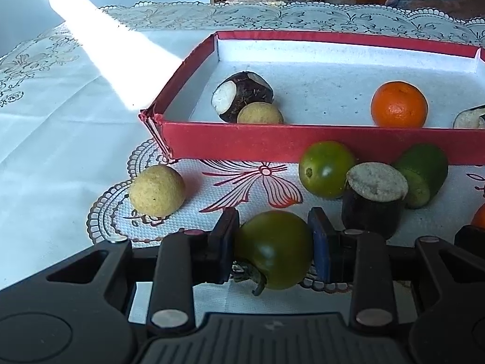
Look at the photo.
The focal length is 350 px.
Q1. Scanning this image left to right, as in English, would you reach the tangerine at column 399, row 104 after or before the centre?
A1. after

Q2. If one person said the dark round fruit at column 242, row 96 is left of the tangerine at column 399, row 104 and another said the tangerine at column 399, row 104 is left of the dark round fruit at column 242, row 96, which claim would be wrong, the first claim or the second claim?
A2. the second claim

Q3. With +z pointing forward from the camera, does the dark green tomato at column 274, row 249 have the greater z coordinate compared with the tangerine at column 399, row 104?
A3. no

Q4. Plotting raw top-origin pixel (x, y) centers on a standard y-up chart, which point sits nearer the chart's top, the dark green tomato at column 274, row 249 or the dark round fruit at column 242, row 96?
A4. the dark green tomato

